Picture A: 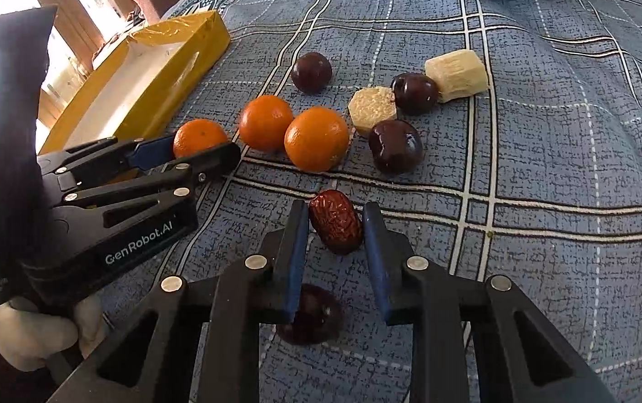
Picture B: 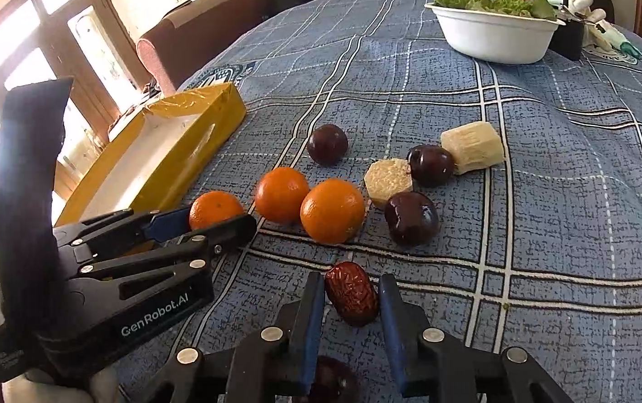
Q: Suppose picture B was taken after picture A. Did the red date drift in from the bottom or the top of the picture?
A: The top
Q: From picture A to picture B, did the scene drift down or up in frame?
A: Down
